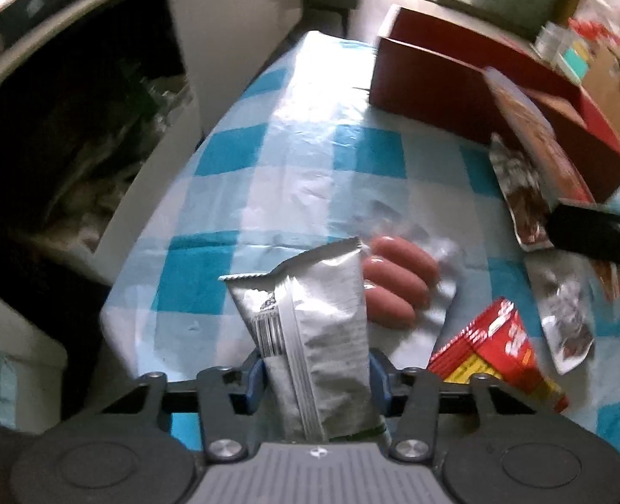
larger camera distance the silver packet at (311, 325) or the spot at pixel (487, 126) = spot at pixel (487, 126)
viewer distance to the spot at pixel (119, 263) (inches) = 11
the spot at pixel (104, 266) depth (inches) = 10
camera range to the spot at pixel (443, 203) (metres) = 0.21
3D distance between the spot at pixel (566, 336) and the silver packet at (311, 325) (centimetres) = 18
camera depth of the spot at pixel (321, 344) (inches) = 5
